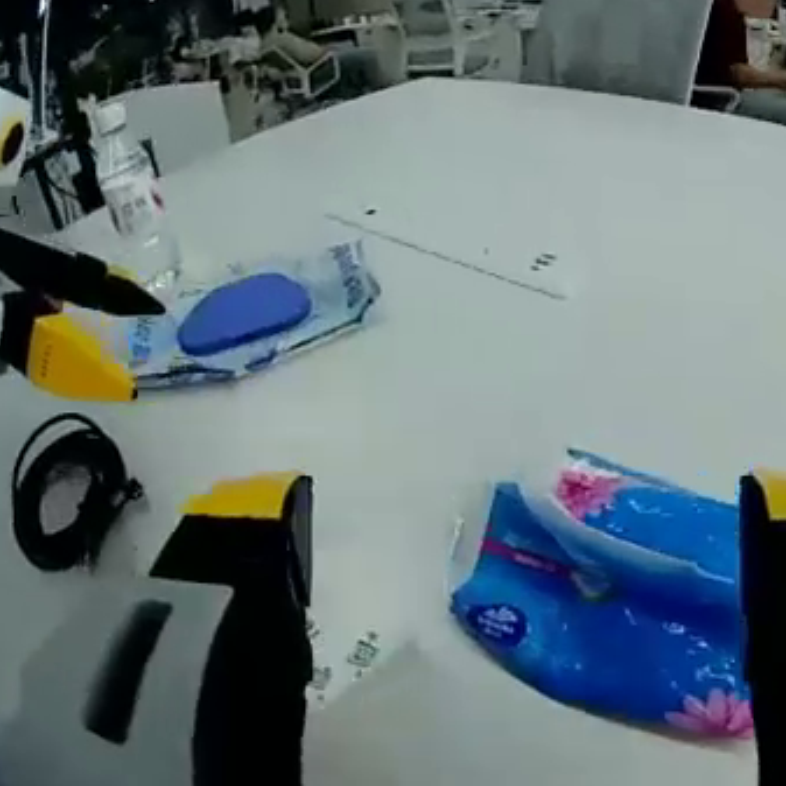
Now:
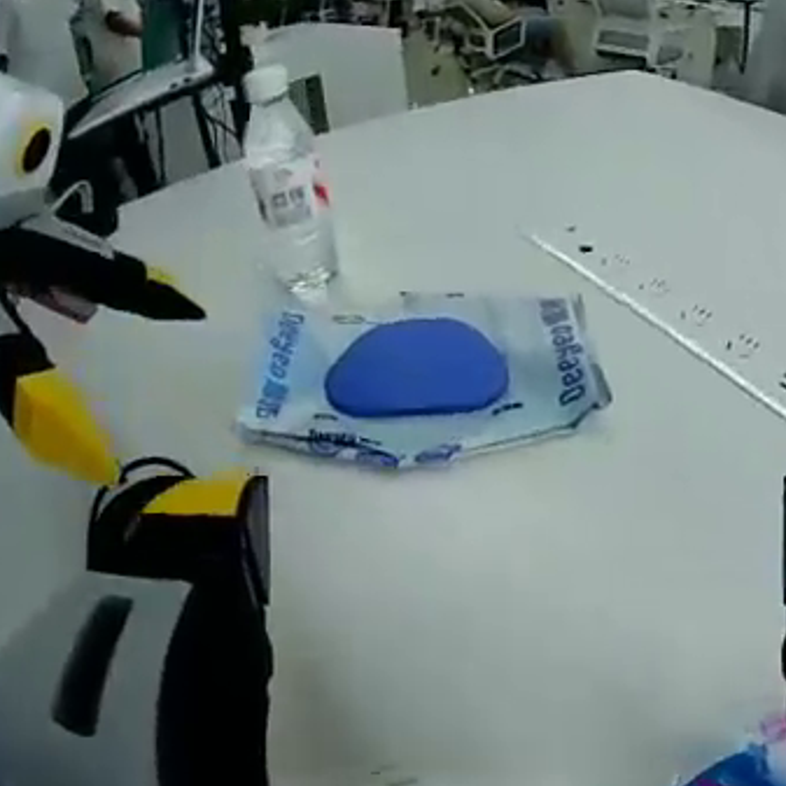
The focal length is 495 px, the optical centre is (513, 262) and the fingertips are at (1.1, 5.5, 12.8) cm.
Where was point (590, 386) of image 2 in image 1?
[366, 289]
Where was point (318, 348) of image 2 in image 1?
[170, 316]
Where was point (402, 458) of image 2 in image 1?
[236, 370]
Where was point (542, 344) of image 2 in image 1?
[333, 274]
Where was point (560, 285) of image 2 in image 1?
[348, 237]
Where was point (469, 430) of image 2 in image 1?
[283, 339]
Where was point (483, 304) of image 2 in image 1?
[291, 260]
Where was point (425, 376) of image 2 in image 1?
[249, 314]
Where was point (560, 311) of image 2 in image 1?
[345, 249]
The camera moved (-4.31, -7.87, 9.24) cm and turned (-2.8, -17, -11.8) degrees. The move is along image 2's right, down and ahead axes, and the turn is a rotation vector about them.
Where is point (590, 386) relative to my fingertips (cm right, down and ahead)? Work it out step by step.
Match in image 1: (366, 289)
Lens distortion: small
With the camera's turn undone = (366, 289) rotated by (2.8, 17, 11.8) degrees = (516, 250)
Disparity in y = 250 - 386 = -136 px
Pixels from centre = 250 - 262 = -12 px
Depth = (focal length · move down - pixels from centre · move ahead) / disparity = (495 · (-7.87) - (-12) · 9.24) / (-136) = (-3895.65 - (-110.88)) / (-136) = -3784.77 / (-136) = 27.8 cm
Right of the camera ≈ 4.5 cm
Down from the camera ≈ 7.2 cm
Offset = (right, down, depth) - fingertips = (4.5, 7.2, 27.8) - (1.1, 5.5, 12.8) = (3.4, 1.7, 15.0) cm
Would the fingertips close on that exact spot? no
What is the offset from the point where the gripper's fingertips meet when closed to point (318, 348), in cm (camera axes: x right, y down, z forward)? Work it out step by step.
Match in image 1: (170, 316)
Lens distortion: too large to triangulate
Estimated depth ≈ 30.6 cm
Right of the camera ≈ -12.9 cm
Down from the camera ≈ 5.7 cm
Offset = (right, down, depth) - fingertips = (-12.9, 5.7, 30.6) - (1.1, 5.5, 12.8) = (-14.0, 0.2, 17.8) cm
Would the fingertips close on that exact spot? no
